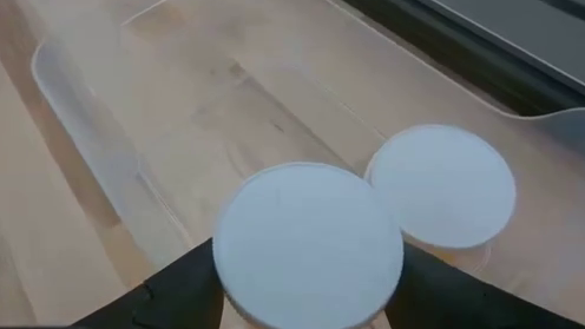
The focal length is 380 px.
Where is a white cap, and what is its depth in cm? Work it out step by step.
Pixel: (307, 242)
Edges: (214, 249), (401, 249)
Apparent span = 401 - 214 = 187 px
Physical span ≈ 4.3 cm
Depth = focal length × physical span / apparent span = 380 × 4.3 / 187 = 8.7 cm
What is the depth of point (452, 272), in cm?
7.9
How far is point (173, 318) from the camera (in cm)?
6.4
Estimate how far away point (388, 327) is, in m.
0.170
